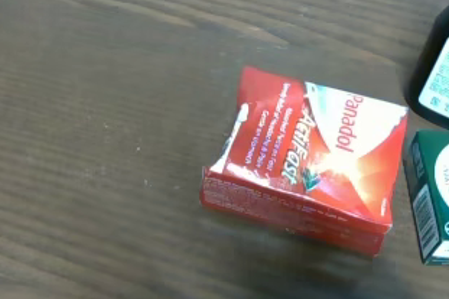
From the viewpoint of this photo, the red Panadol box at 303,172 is 20.7 cm away.
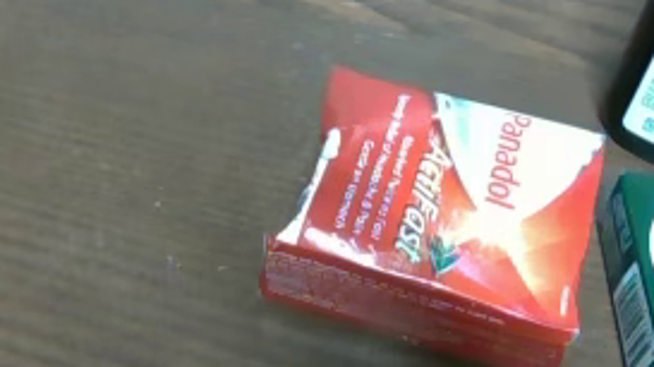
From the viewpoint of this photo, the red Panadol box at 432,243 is 20.6 cm away.
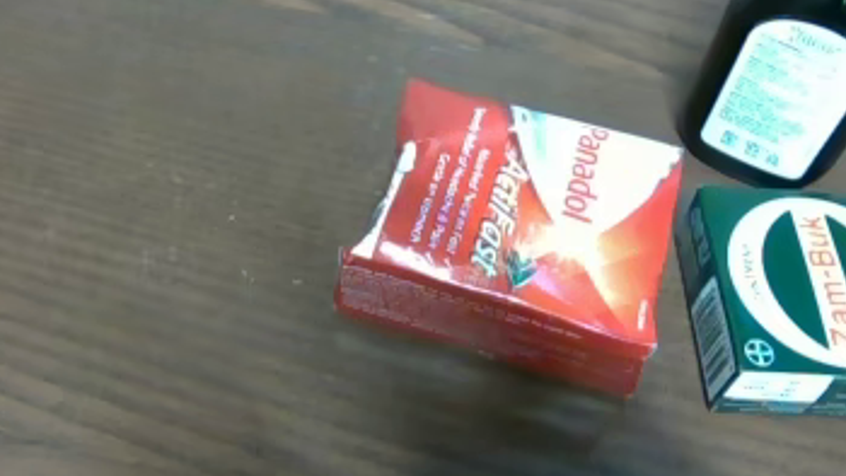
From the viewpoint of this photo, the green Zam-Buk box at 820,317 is 21.1 cm away.
